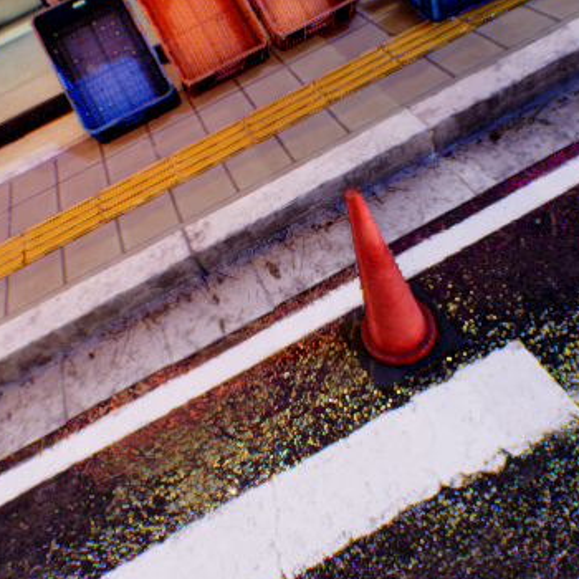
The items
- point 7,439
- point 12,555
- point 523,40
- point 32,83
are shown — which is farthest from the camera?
point 32,83

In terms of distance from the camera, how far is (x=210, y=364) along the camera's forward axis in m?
2.51

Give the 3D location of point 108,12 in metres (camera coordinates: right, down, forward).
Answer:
(-1.30, -2.00, 3.59)

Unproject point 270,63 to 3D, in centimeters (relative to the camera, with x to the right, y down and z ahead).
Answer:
(-13, -161, 356)

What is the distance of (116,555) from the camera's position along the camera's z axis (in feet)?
7.05

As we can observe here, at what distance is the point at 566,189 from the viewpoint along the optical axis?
2.42m

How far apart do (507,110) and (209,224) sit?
67.7 inches

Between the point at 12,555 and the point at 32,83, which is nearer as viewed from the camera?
the point at 12,555

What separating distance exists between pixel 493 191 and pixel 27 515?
8.35ft

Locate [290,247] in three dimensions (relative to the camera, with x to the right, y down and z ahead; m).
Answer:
(0.01, -0.24, 2.75)

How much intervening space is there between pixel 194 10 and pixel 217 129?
3.45ft

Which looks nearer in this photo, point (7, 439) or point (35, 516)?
point (35, 516)

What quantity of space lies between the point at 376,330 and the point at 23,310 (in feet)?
6.16

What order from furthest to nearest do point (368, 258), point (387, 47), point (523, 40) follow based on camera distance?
point (387, 47), point (523, 40), point (368, 258)

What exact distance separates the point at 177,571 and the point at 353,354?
1017mm

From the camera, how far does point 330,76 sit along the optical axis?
3.22 metres

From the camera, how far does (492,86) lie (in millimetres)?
2674

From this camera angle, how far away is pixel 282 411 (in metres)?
2.26

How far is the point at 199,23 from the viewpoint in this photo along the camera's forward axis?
141 inches

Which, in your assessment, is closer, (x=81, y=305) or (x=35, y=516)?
(x=35, y=516)

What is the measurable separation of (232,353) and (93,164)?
72.7 inches

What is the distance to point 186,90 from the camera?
354 centimetres

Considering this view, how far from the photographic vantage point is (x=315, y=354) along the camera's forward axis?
7.73 feet
